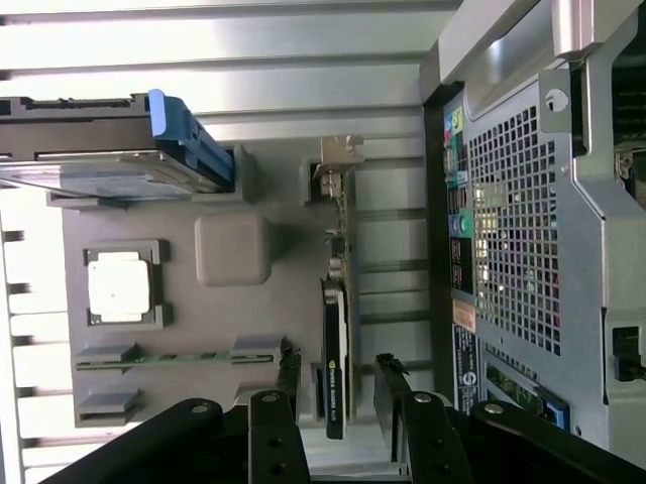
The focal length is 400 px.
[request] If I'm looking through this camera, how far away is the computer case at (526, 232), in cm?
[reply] 19.0 cm
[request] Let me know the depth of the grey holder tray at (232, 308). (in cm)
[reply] 30.0 cm
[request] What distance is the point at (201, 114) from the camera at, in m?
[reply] 0.300 m
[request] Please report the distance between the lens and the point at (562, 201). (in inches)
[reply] 6.3 in
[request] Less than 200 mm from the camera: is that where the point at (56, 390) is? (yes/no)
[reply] no
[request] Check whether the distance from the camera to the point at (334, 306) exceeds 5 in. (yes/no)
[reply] yes
